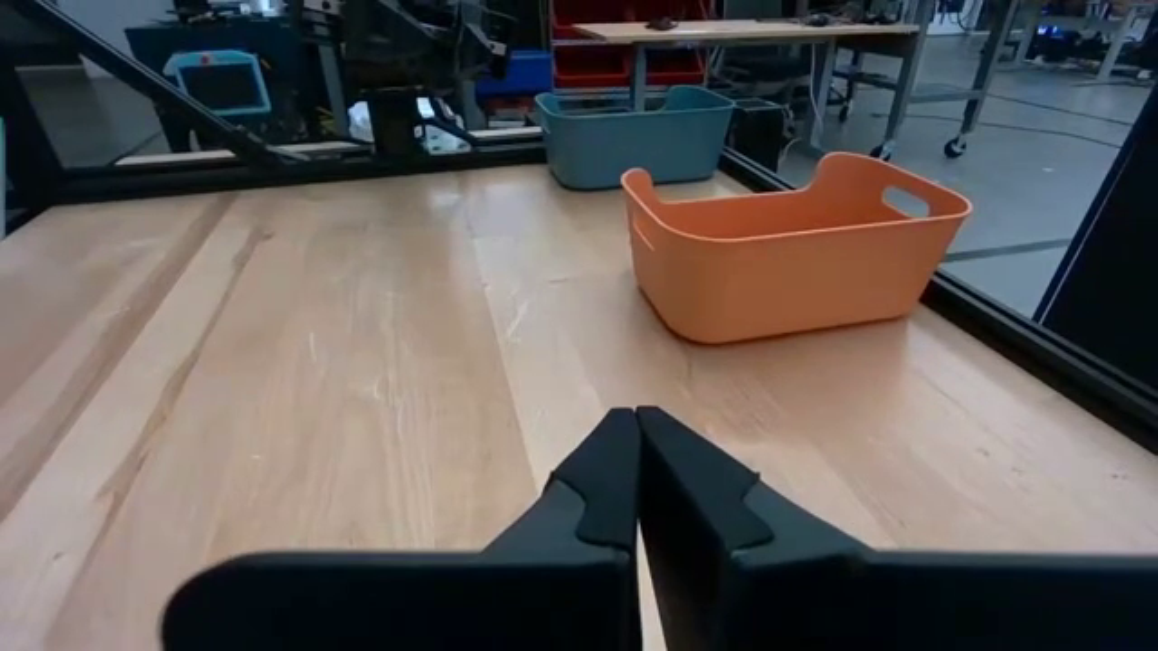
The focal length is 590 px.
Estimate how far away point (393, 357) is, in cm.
36.5
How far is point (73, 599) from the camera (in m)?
0.23
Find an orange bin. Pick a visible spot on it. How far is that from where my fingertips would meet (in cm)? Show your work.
Where the fingertips would meet: at (639, 427), depth ≈ 10.9 cm
Orange bin: at (762, 264), depth ≈ 32.8 cm
Ahead = object depth − fingertip depth = 32.8 − 10.9 = 21.9 cm
Right of the fingertips ≈ 9.1 cm
Down from the fingertips ≈ -5.4 cm
Total distance = √(ahead² + right² + down²) = √(21.9² + 9.1² + (-5.4)²) = 24.3 cm
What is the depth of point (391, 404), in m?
0.33
